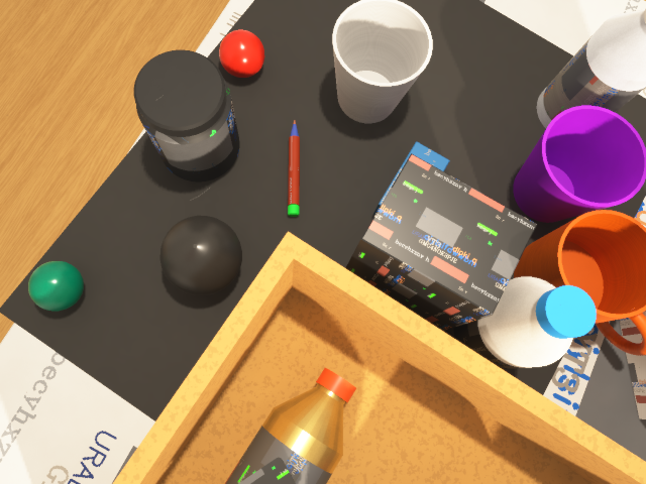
[request] So how far away from us is the mug @ column 597, row 268 in this picture?
[reply] Around 19.9 in
[request] So which is further, the cup @ column 581, row 164 or the bottle @ column 302, row 434?
[reply] The cup
[request] So which is further, the surface at column 415, row 330 or the pen @ column 294, row 172?
[reply] The pen @ column 294, row 172
[request] in the picture how much farther away the surface at column 180, row 44 is than the surface at column 348, row 446
[reply] Around 32.3 in
[request] i need the depth for the surface at column 7, row 80
[reply] Around 48.2 in
[request] In this picture, how far from the camera is the surface at column 157, row 144?
[reply] Around 17.2 in
[request] Estimate the distance from the camera to the surface at column 356, row 188.
[reply] Around 20.2 in
